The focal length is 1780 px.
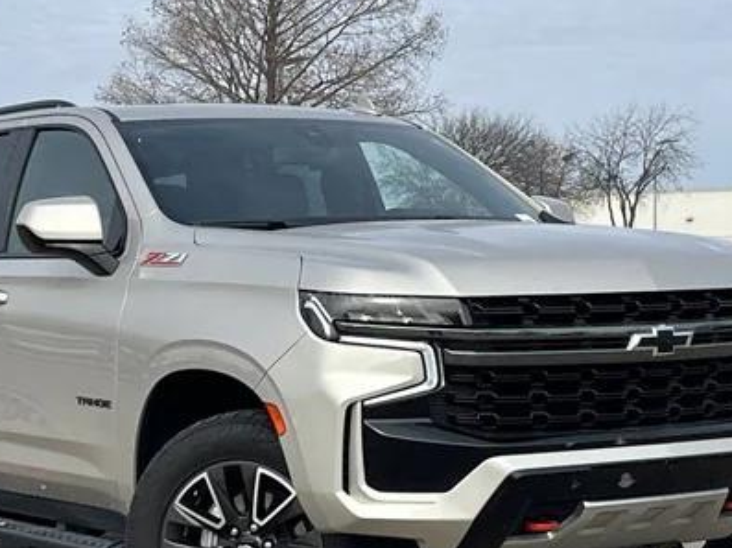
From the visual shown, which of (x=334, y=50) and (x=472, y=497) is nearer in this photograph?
(x=472, y=497)

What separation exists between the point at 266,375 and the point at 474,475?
0.72 meters

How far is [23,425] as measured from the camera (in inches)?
258

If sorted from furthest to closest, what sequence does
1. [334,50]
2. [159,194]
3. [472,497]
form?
[334,50]
[159,194]
[472,497]

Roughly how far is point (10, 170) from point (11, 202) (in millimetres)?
166

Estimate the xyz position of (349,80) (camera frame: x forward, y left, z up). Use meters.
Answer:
(39.10, 0.37, 4.26)

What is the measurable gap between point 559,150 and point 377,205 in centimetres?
5656

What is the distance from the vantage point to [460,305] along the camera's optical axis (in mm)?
5217

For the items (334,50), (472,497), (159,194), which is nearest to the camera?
(472,497)

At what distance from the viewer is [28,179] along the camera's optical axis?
7001 mm

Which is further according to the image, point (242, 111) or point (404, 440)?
point (242, 111)

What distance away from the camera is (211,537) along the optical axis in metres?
5.60

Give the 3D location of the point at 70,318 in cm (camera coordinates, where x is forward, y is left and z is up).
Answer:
(631, 105, -16)

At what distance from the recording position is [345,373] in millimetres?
5206

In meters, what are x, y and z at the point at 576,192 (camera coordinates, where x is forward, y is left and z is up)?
(65.39, -7.69, 2.97)

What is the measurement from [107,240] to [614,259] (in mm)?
1849

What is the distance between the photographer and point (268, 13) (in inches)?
1527

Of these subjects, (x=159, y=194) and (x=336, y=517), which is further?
(x=159, y=194)

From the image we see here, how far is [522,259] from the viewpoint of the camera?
5387 millimetres

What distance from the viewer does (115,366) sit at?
6062mm

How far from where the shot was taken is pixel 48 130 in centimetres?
701

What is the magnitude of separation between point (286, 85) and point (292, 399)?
34.1 meters

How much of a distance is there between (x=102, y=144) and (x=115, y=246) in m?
0.52
